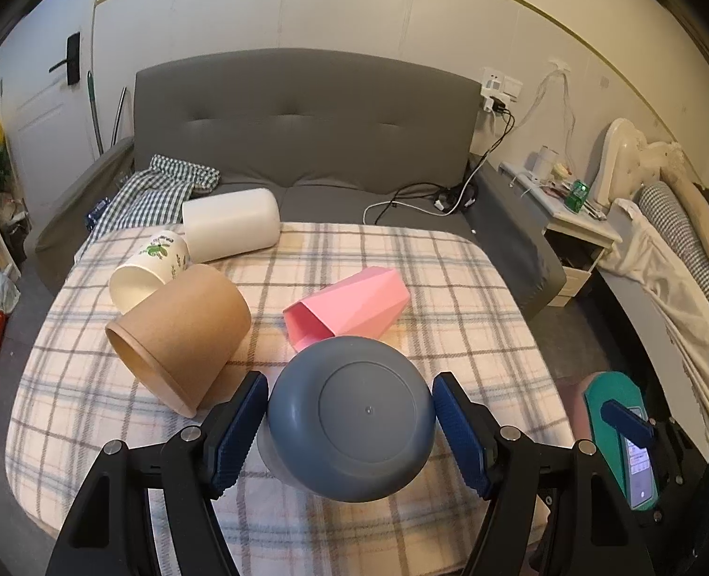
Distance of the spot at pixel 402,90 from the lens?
70.2 cm
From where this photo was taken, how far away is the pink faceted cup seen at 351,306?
20.5 cm
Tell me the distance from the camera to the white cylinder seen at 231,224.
27.0 cm
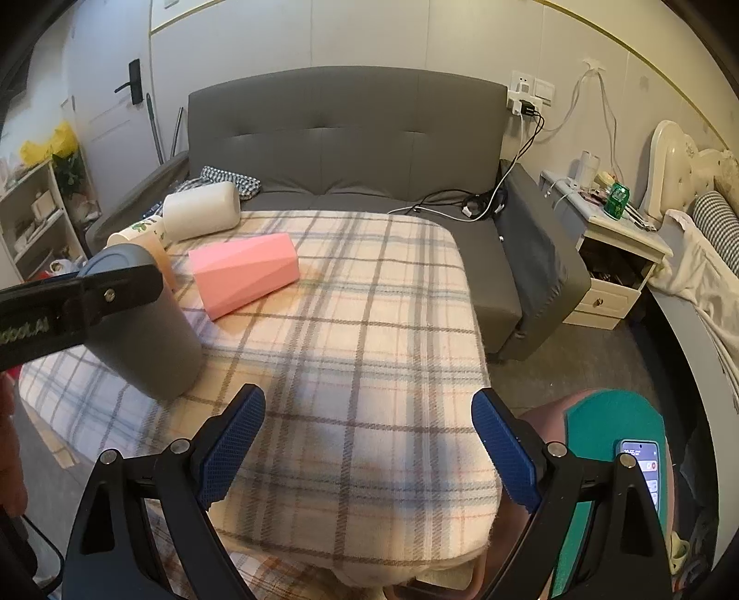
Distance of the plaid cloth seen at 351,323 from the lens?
24.4 cm
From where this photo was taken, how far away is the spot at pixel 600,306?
82.0 cm
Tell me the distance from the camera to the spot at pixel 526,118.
70.4 cm
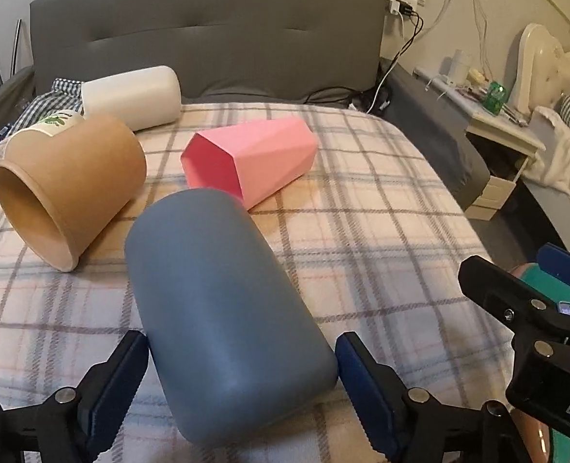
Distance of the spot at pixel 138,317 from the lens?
15.2 cm
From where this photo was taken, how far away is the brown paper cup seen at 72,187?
13.3 cm
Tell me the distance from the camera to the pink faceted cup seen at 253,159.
18.1 cm
